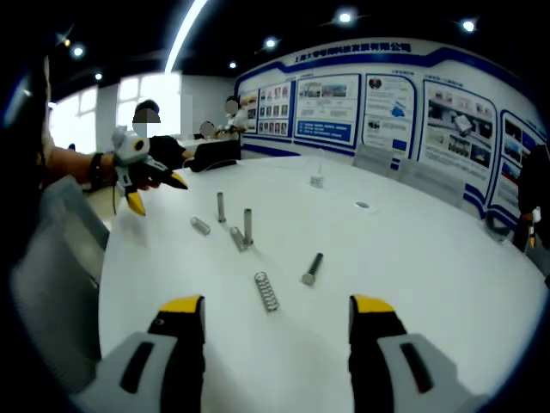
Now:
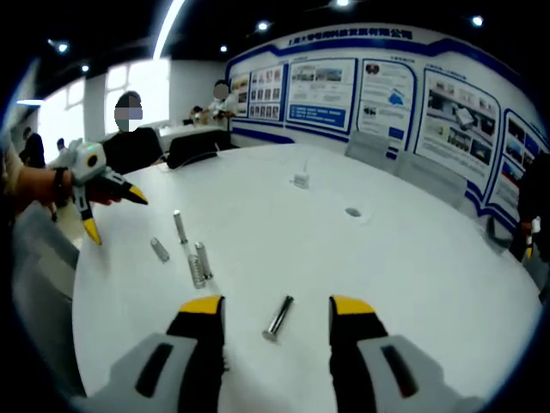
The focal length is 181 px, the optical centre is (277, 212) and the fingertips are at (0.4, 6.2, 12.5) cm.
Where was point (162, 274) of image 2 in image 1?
[203, 243]
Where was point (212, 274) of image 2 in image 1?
[252, 241]
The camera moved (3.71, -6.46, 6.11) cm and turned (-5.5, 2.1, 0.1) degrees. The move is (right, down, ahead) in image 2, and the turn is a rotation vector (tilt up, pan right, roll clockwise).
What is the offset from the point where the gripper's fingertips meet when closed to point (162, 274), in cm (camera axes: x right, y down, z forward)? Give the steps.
Match in image 1: (203, 243)
Lens distortion: too large to triangulate
Depth by eye ≈ 21.1 cm
Right of the camera ≈ -16.5 cm
Down from the camera ≈ 8.8 cm
From the fingertips = (right, down, depth) − fingertips = (-16.5, 8.8, 21.1) − (0.4, 6.2, 12.5) = (-16.9, 2.6, 8.6) cm
Would the fingertips close on that exact spot? no
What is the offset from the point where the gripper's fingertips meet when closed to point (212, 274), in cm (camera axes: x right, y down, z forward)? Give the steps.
Match in image 1: (252, 241)
Lens distortion: too large to triangulate
Depth by eye ≈ 22.5 cm
Right of the camera ≈ -8.9 cm
Down from the camera ≈ 8.5 cm
From the fingertips = (right, down, depth) − fingertips = (-8.9, 8.5, 22.5) − (0.4, 6.2, 12.5) = (-9.3, 2.3, 10.0) cm
Would the fingertips close on that exact spot? no
